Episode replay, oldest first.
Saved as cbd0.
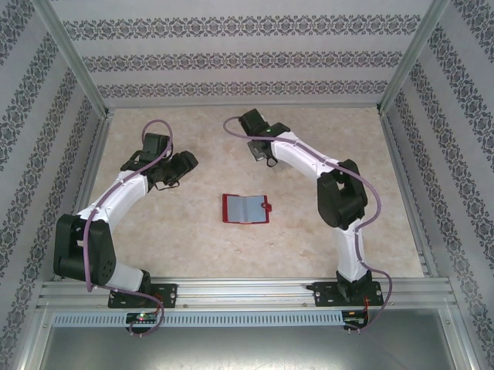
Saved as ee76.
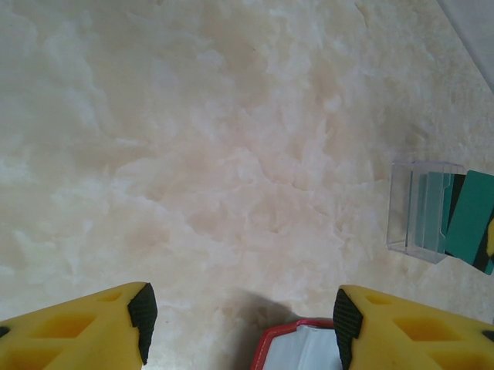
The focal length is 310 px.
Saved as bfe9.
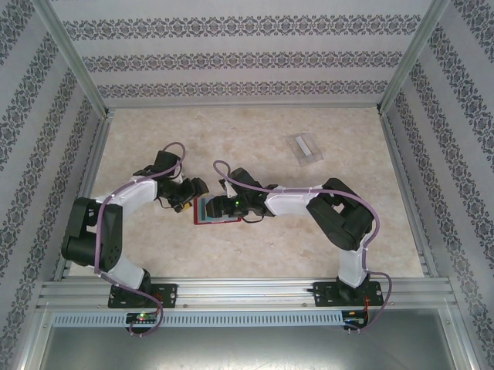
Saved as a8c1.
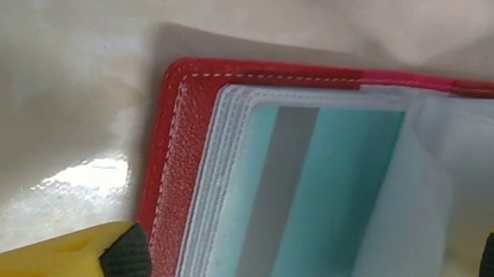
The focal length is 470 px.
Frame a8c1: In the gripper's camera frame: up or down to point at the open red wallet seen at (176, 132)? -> up
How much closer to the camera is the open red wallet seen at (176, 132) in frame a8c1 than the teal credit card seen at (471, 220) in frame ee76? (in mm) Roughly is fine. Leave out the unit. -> 180
